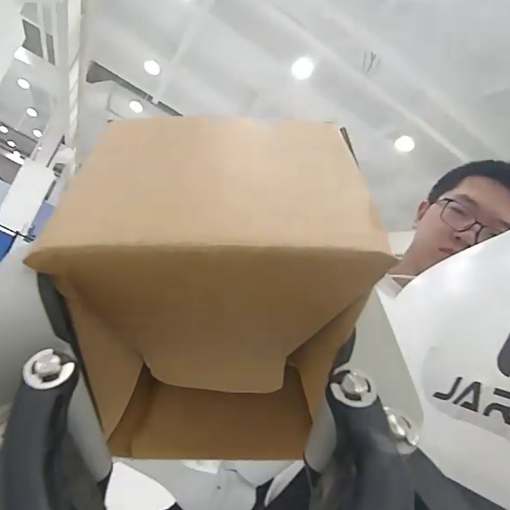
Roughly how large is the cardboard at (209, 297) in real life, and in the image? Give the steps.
True size: about 10.4 cm
Edge pixels: (208, 457), (211, 119)
Apparent size = sqrt((211 - 208)^2 + (457 - 119)^2) = 338 px
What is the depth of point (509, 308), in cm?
19.1
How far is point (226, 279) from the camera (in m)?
0.098
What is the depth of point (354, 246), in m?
0.089
